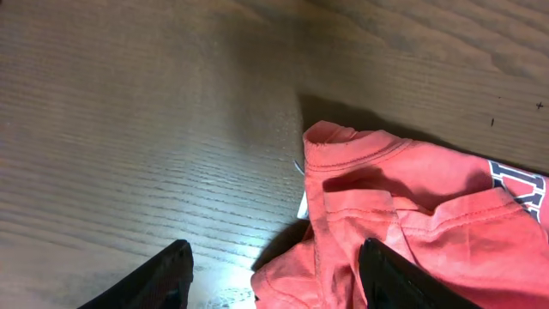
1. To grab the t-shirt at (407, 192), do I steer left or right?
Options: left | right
right
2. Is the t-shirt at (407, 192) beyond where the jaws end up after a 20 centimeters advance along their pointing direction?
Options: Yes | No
No
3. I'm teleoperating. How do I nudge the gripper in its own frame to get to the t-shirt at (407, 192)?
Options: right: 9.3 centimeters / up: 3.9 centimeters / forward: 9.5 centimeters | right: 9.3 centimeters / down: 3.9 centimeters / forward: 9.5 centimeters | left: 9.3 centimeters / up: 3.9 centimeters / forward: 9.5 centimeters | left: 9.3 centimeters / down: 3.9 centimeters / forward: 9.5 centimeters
right: 9.3 centimeters / down: 3.9 centimeters / forward: 9.5 centimeters
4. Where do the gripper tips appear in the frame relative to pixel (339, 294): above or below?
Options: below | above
above
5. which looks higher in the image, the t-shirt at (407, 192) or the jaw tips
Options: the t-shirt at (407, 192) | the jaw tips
the t-shirt at (407, 192)
